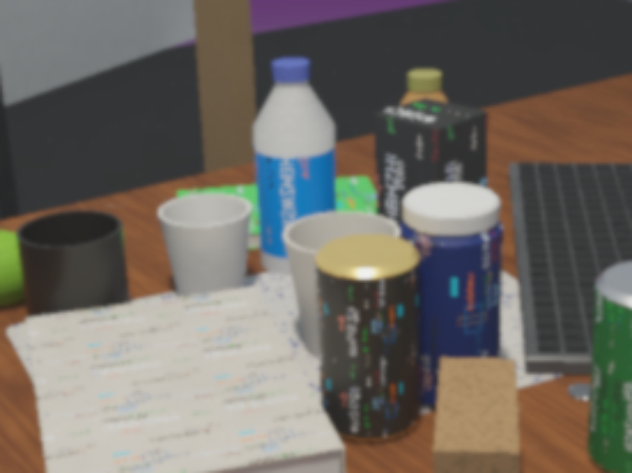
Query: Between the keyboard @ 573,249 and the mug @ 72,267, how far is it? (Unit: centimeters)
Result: ~41.3 centimetres
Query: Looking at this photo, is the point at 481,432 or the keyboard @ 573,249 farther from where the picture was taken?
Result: The keyboard @ 573,249
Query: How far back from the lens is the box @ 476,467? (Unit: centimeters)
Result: ~66.9 centimetres
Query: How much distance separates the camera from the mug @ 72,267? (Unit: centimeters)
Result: ~94.6 centimetres
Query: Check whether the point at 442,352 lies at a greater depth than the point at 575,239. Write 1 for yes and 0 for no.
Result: 0
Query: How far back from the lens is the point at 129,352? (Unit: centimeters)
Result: ~89.1 centimetres
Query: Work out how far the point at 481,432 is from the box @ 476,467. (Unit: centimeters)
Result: ~2.1 centimetres
